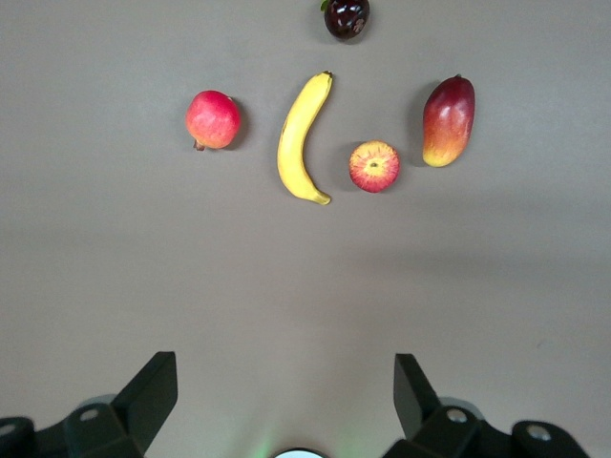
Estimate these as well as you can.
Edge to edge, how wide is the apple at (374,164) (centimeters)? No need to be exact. About 7 centimeters.
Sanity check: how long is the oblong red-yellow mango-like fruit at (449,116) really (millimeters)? About 113 millimeters.
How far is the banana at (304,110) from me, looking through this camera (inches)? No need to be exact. About 21 inches.
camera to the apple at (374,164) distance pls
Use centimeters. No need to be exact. About 51 centimeters.
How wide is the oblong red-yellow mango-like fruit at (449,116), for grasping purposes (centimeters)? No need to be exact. About 6 centimeters.
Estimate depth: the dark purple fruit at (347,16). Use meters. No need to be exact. About 0.48 meters.
